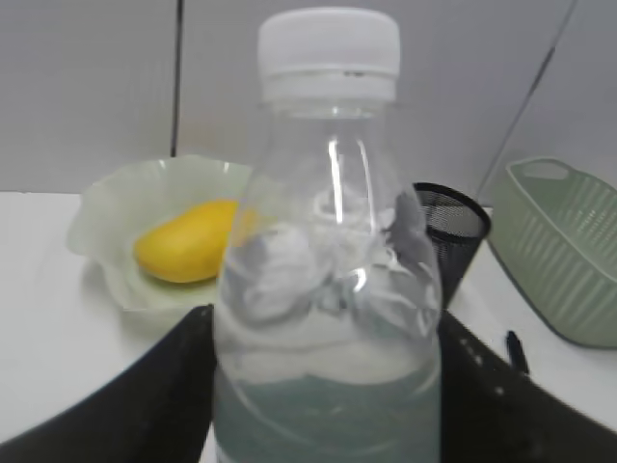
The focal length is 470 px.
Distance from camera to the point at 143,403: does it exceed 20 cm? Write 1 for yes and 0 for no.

0

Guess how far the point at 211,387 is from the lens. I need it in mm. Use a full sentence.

The point at 211,387 is at a depth of 107 mm.

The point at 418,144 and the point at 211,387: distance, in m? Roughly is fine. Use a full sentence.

The point at 418,144 and the point at 211,387 are 0.49 m apart.

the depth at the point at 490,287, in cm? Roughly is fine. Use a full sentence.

The point at 490,287 lies at roughly 51 cm from the camera.

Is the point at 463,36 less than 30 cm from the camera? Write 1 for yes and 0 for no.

0

